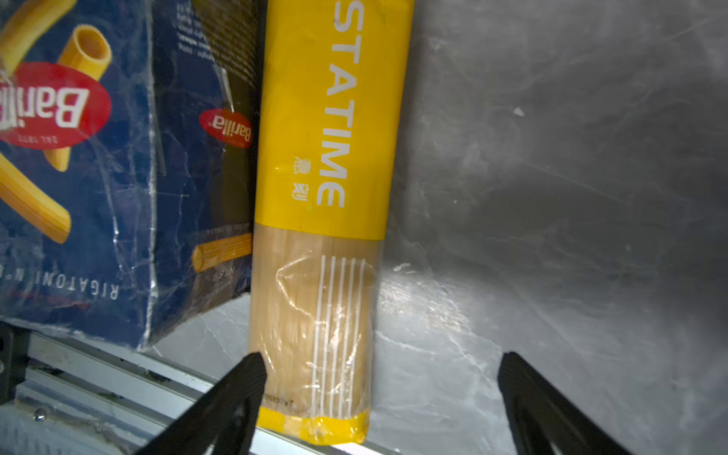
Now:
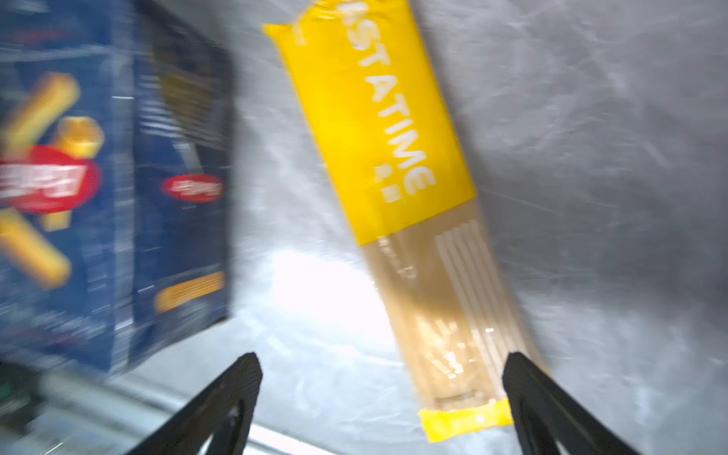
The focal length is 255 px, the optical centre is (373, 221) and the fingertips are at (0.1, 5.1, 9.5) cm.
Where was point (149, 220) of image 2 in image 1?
[173, 161]
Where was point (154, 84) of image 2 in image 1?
out of view
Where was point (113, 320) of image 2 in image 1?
[130, 283]
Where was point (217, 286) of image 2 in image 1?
[244, 249]
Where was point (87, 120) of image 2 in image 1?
[91, 29]
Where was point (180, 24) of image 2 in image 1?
out of view
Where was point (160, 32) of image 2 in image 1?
out of view
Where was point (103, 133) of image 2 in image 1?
[112, 48]
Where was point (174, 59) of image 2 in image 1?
out of view
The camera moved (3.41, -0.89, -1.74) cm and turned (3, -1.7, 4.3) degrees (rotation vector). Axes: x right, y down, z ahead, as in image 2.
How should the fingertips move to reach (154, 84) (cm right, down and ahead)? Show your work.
In image 1: out of view, so can't triangulate
Estimated depth ≈ 13.3 cm
Right of the camera ≈ -11.5 cm
Down from the camera ≈ -6.7 cm
From the fingertips = (right, down, depth) − fingertips = (-11.5, -6.7, 13.3) − (0.1, 5.1, 9.5) = (-11.6, -11.8, 3.8) cm
Between the fingers? no
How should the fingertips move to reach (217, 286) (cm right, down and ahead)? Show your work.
In image 1: (244, 249)
Lens distortion: small
Without the rotation = (244, 249) rotated by (-3, 1.7, -4.3) degrees = (255, 271)
Disparity in x = 255 − 217 = 38 px
Pixels from centre = 255 − 373 = -118 px
Depth = (focal length × move right − pixels from centre × move ahead) ÷ disparity = (255 × 3.41 − (-118) × (-1.74)) ÷ 38 = (869.55 − 205.32) ÷ 38 = 664.23 ÷ 38 = 17.5 cm
Right of the camera ≈ -10.8 cm
Down from the camera ≈ 4.1 cm
From the fingertips = (right, down, depth) − fingertips = (-10.8, 4.1, 17.5) − (0.1, 5.1, 9.5) = (-10.9, -1.0, 8.0) cm
Between the fingers? no
